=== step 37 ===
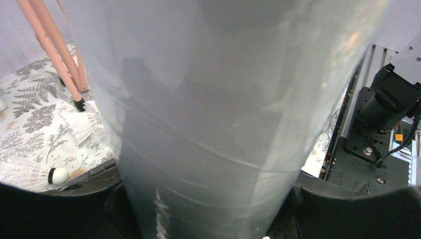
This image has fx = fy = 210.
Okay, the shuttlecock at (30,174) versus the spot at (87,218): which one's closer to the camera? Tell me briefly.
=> Should be the spot at (87,218).
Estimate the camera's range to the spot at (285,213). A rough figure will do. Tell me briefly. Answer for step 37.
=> Depth: 0.08 metres.
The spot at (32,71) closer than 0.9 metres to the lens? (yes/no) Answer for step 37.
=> Yes.
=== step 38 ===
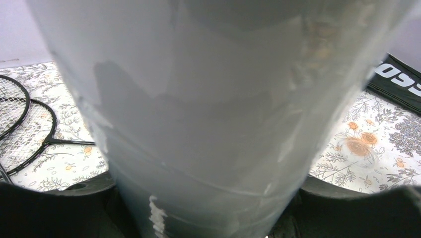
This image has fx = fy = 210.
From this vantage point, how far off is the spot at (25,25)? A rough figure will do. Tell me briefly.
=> 0.49 metres, roughly.
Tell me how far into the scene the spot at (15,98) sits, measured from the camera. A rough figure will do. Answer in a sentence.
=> The depth is 0.45 metres.
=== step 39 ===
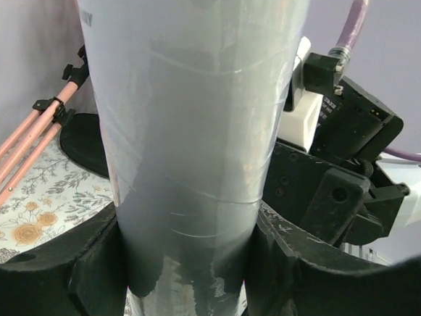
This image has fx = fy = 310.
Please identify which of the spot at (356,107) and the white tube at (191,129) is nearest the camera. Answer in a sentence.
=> That's the white tube at (191,129).
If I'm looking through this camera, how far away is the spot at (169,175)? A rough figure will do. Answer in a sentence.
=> It's 0.08 metres away.
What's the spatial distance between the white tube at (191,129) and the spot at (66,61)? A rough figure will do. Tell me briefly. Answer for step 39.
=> Around 0.68 metres, point to point.
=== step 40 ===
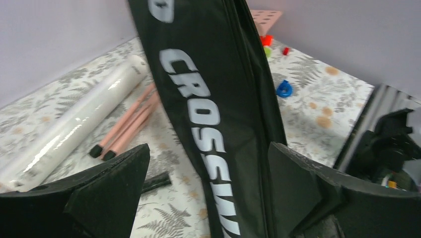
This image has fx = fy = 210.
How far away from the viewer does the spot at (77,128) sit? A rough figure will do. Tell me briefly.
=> Roughly 0.46 metres from the viewpoint.
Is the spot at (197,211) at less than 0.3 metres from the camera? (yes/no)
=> No.
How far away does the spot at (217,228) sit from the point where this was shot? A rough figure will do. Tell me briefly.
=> Estimated at 0.36 metres.
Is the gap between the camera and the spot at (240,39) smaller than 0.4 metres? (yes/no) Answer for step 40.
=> Yes.
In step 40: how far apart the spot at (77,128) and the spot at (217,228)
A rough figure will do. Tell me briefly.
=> roughly 0.36 metres
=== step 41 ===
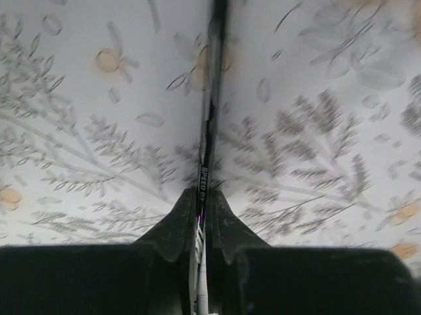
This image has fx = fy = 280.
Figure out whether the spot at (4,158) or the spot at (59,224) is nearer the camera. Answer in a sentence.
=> The spot at (4,158) is closer.
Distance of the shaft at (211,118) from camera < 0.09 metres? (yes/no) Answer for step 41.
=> No.
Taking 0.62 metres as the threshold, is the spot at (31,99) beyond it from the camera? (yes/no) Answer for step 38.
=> No.
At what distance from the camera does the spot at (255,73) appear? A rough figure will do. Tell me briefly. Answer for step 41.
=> Maybe 0.11 metres.
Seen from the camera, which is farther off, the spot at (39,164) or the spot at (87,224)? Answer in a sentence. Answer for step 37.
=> The farther one is the spot at (39,164).
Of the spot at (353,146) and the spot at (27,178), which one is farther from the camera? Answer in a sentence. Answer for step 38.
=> That would be the spot at (353,146).
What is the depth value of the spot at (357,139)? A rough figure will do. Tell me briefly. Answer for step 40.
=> 0.52 metres or so.
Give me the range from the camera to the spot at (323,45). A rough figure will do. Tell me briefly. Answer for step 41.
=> Somewhere near 0.11 metres.
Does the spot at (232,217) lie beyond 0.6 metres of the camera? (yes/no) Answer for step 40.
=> No.
